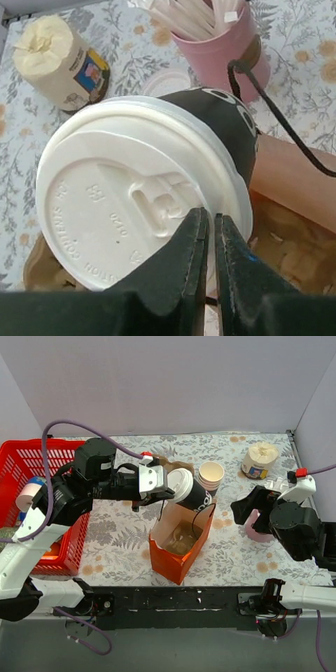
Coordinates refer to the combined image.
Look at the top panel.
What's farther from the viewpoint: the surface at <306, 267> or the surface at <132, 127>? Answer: The surface at <306, 267>.
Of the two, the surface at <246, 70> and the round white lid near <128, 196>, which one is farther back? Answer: The surface at <246, 70>.
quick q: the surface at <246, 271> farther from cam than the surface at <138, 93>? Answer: No.
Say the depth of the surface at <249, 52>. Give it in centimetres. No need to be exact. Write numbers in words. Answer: Fifty-three centimetres.
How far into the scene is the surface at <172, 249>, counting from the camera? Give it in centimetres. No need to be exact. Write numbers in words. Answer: Ten centimetres.
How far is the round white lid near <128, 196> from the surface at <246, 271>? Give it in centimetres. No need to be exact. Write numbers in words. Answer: Seven centimetres.
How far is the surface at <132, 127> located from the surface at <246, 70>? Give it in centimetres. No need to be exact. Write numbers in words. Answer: Forty-two centimetres.
